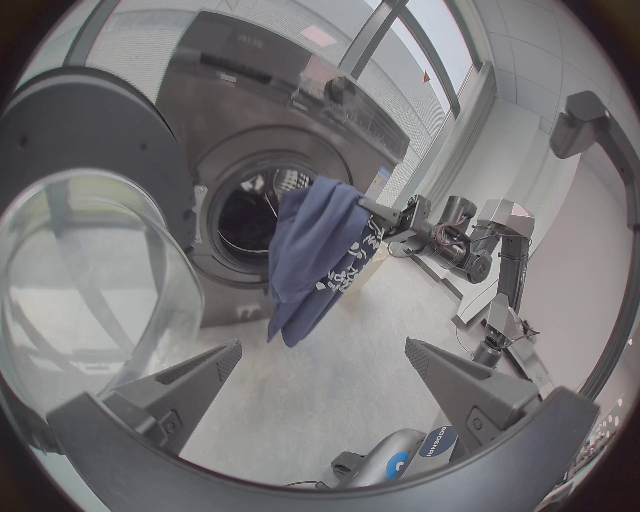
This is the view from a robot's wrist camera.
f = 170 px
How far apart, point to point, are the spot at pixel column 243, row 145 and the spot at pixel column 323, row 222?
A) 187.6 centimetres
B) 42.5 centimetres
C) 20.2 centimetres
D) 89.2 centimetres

C

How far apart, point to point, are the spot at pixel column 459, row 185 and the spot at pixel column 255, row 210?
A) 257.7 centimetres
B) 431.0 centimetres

A

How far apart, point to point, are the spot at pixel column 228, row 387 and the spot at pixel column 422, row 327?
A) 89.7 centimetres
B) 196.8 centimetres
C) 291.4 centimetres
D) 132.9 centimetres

D

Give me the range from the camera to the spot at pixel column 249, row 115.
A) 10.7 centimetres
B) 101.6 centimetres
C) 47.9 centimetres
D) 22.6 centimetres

D

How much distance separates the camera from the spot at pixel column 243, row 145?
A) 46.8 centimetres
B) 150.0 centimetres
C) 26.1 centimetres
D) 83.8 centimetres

C

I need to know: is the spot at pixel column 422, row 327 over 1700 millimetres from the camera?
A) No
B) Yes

A

